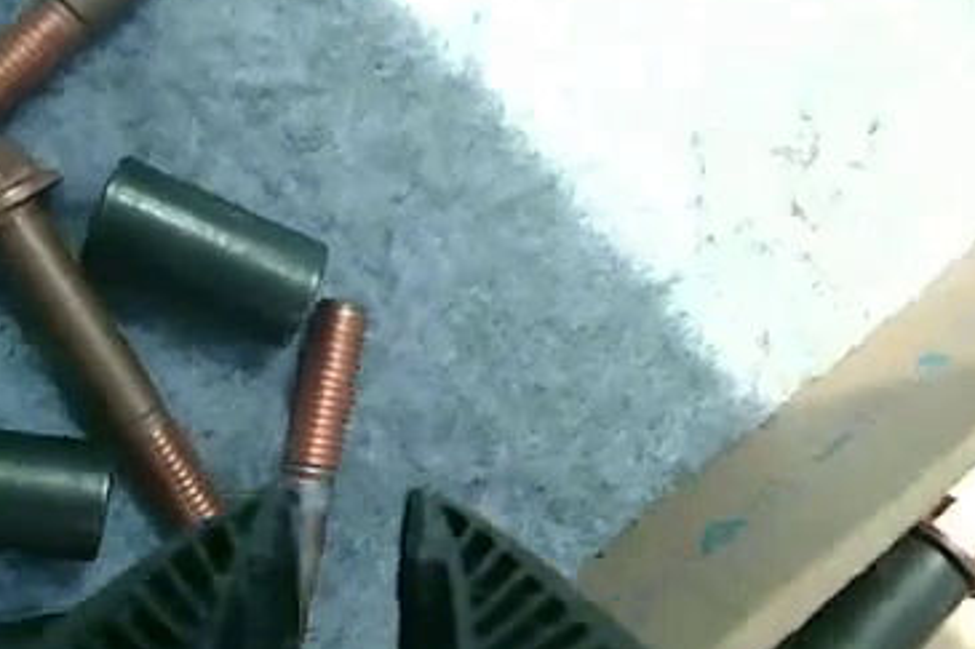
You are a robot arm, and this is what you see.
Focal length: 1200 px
[INFO] the sleeve span across (cm): 2
[INFO] the cardboard box depth from viewpoint (cm): 19
[INFO] the sleeve distance from viewpoint (cm): 18
[INFO] distance camera to the loose bolt (cm): 19
[INFO] the sleeve length (cm): 3
